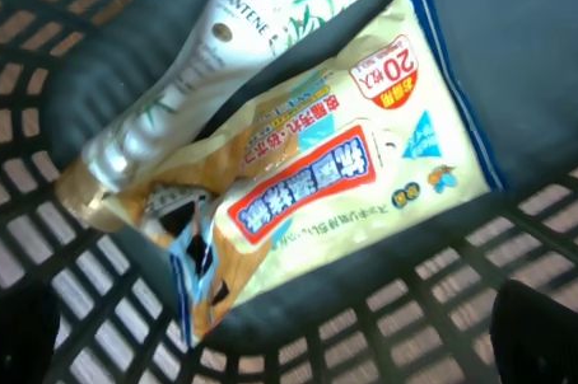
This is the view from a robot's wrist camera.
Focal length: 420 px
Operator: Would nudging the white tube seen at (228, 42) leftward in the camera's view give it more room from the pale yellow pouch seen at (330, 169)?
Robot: yes
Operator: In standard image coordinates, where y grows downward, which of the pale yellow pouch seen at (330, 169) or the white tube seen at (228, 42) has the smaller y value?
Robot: the white tube
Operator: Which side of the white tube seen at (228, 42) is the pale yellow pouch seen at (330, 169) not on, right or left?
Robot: left
